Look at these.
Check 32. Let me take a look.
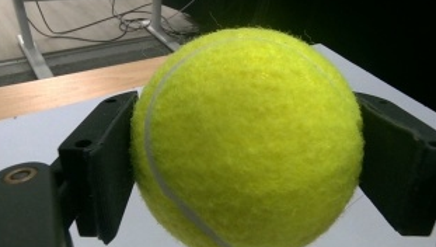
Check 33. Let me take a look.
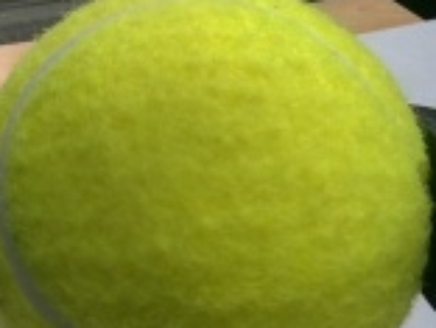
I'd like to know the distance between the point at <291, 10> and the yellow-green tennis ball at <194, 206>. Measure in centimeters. 4
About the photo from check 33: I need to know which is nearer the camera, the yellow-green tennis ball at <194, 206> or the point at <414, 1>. yellow-green tennis ball at <194, 206>
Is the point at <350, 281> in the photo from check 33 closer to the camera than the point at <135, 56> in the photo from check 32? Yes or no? yes
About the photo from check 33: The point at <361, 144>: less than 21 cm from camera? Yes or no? yes
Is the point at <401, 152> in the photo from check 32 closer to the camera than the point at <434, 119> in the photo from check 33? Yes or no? yes
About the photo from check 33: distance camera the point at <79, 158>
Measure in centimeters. 8
